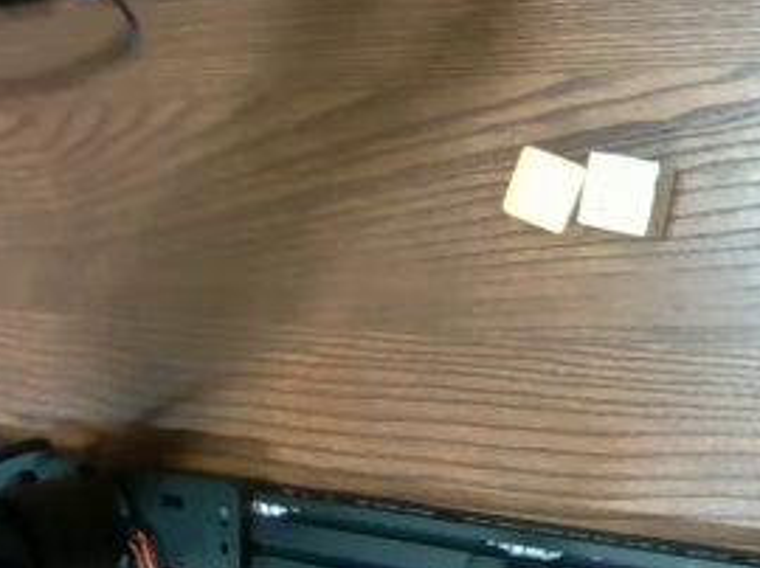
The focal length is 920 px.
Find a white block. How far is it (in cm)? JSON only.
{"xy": [547, 175], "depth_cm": 38.7}
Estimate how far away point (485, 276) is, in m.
0.434
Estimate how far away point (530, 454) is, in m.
0.429
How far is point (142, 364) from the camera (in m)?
0.527
